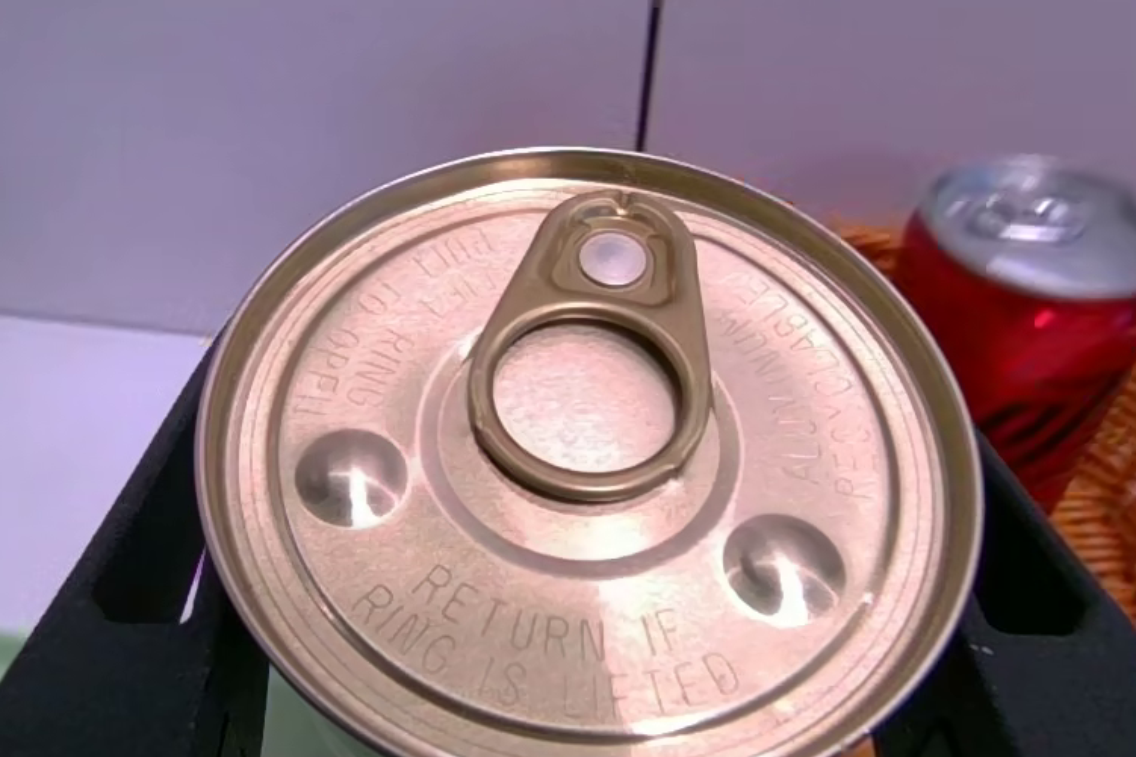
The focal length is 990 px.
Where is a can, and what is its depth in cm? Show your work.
Location: (1041, 255)
Opposite edges: (901, 244), (1129, 371)
Span in pixels = √((1129 − 901)² + (371 − 244)²) = 261 px
Actual span ≈ 5.5 cm
Distance from the camera = focal length × actual span ÷ span in pixels = 990 × 5.5 ÷ 261 = 20.9 cm
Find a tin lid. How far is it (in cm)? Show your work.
Location: (592, 451)
Opposite edges: (198, 480), (979, 480)
Span in pixels = 979 − 198 = 781 px
Actual span ≈ 7.0 cm
Distance from the camera = focal length × actual span ÷ span in pixels = 990 × 7.0 ÷ 781 = 8.9 cm
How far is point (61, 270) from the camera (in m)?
0.43
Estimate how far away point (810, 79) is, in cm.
31.3
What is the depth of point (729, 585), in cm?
8.3
